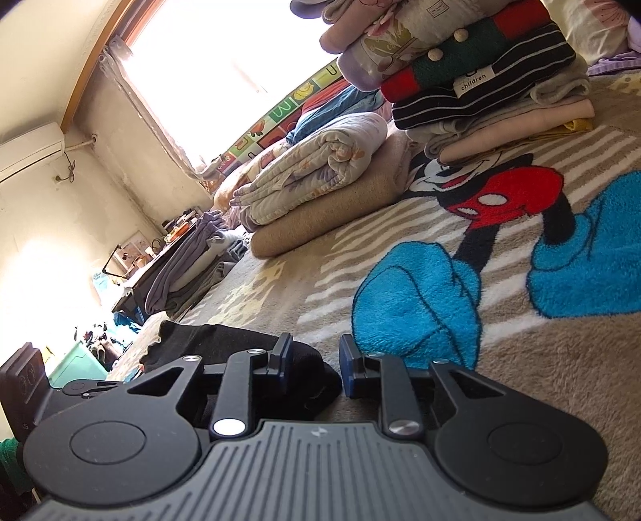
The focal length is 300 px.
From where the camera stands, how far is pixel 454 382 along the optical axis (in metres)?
0.07

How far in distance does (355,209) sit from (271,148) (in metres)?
1.23

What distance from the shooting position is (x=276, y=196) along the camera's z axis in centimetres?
38.5

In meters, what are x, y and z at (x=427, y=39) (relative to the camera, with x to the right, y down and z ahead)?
(0.091, -0.191, 0.178)

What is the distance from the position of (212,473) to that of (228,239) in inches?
25.35

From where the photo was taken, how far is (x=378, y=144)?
1.083 feet

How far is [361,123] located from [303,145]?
0.08 metres

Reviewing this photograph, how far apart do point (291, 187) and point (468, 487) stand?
366 mm

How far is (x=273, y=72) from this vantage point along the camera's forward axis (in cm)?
153.2

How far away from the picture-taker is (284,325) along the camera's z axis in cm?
24.3

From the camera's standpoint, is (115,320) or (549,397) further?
(115,320)

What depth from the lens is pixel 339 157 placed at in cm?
29.8

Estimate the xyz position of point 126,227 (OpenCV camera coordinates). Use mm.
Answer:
(-1602, -370, 2125)

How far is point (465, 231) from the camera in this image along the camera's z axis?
0.564 feet

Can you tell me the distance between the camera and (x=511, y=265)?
12.3cm

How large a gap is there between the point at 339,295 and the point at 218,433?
17.1 centimetres

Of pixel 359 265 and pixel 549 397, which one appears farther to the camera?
pixel 359 265

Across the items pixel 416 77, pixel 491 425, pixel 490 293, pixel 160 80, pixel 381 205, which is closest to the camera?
pixel 491 425

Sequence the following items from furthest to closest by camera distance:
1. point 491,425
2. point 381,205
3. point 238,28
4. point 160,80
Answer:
point 160,80 → point 238,28 → point 381,205 → point 491,425

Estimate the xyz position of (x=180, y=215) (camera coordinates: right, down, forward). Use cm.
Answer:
(-112.6, -45.5, 225.4)

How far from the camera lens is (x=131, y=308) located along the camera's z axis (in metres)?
1.50

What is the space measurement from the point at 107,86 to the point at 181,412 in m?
2.76
